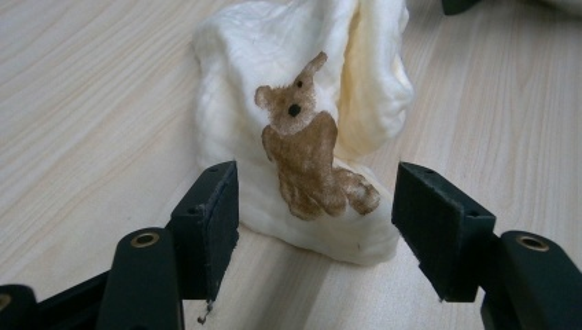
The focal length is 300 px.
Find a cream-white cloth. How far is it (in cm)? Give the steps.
Location: (260, 40)
Opposite edges: (195, 132), (397, 132)
Size in the image = 397 - 195 = 202 px
True size ≈ 9.9 cm
Distance = focal length * true size / size in the image = 300 * 9.9 / 202 = 14.7 cm
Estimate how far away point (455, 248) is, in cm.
7.0
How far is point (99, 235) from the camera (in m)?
0.132
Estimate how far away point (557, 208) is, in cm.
16.5
